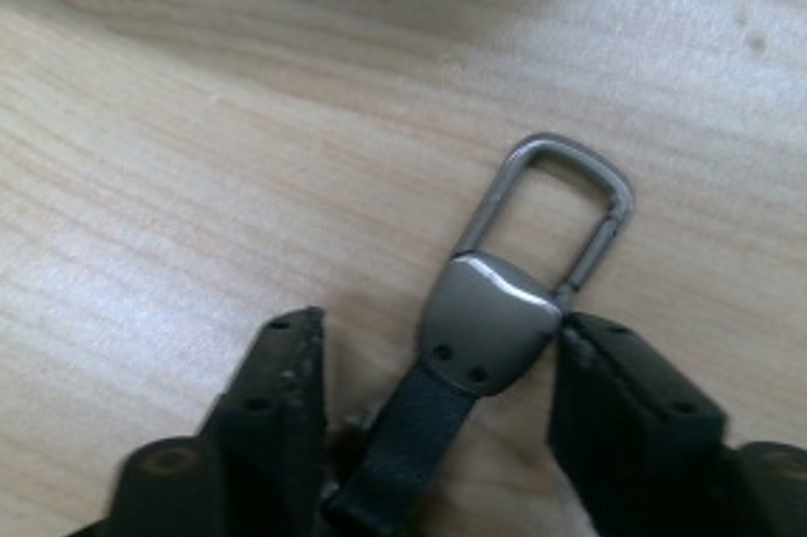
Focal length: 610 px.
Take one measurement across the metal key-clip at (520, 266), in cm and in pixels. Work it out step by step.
Physical size ≈ 2.1 cm
Endpoints: (466, 231), (572, 300)
Apparent size = √((572 − 466)² + (300 − 231)²) = 126 px
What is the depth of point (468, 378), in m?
0.089
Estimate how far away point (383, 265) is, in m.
0.106
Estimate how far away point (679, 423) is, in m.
0.067
